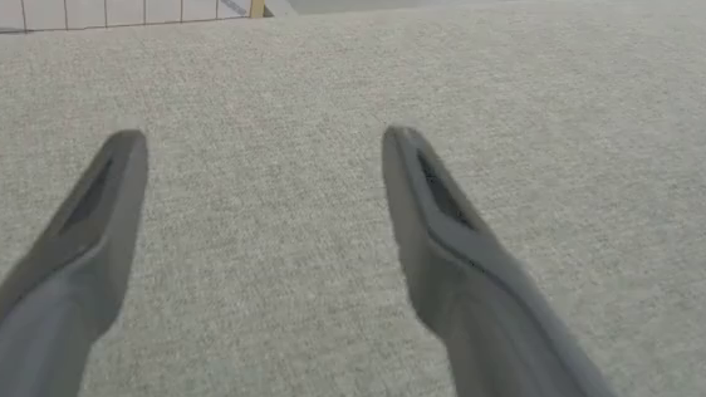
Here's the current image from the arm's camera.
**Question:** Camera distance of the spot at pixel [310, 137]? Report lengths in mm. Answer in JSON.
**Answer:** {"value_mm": 211}

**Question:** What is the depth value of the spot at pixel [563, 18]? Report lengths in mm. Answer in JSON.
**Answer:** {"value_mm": 328}

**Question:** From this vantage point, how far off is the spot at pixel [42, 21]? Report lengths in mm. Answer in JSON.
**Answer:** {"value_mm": 690}

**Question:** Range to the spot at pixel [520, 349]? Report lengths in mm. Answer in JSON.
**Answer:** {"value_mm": 83}

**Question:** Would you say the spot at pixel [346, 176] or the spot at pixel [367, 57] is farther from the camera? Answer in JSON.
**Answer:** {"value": "spot at pixel [367, 57]"}

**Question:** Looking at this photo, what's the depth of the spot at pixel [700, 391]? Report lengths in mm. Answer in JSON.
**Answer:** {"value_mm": 170}

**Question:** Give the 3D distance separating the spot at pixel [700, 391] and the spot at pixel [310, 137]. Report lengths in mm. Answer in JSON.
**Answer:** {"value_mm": 124}

